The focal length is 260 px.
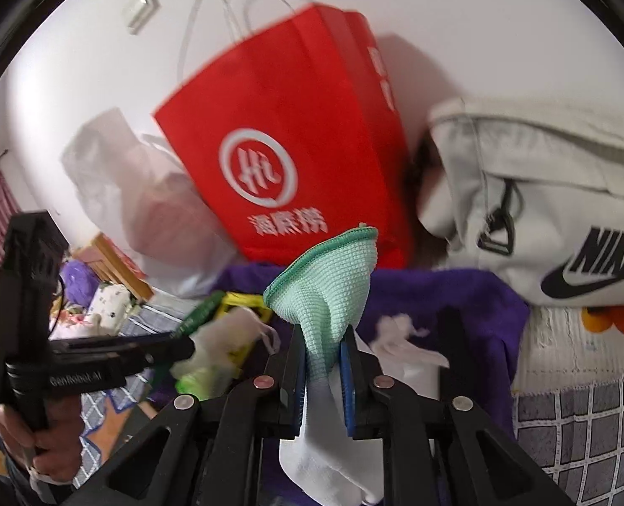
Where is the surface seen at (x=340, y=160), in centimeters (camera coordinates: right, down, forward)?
(2.2, -7.4, 19.5)

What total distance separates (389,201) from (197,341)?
8.55 inches

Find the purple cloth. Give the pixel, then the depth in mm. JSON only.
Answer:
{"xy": [463, 291], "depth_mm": 190}

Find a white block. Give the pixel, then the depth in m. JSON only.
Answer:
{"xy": [413, 366], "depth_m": 0.136}

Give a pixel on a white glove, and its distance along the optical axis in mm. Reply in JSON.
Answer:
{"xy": [329, 299], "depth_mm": 108}

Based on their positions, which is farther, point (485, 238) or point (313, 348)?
point (485, 238)

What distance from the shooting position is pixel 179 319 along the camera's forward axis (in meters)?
0.37

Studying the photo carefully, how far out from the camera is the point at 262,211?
0.893 ft

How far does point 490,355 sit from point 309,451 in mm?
142

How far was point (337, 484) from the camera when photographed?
0.08 m

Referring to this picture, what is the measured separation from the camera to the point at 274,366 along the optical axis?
85 mm

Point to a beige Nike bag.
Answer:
(547,190)

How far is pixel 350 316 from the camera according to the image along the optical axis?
106mm

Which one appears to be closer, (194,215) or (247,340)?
(247,340)

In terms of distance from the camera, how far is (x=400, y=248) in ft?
0.79

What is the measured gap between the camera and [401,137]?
236 millimetres

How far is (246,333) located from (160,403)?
12.9cm

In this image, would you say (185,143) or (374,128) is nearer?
(374,128)

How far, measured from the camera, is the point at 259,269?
317mm

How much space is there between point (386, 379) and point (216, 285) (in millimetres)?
298

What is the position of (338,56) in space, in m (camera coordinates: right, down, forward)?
(0.017, -0.136, 0.139)
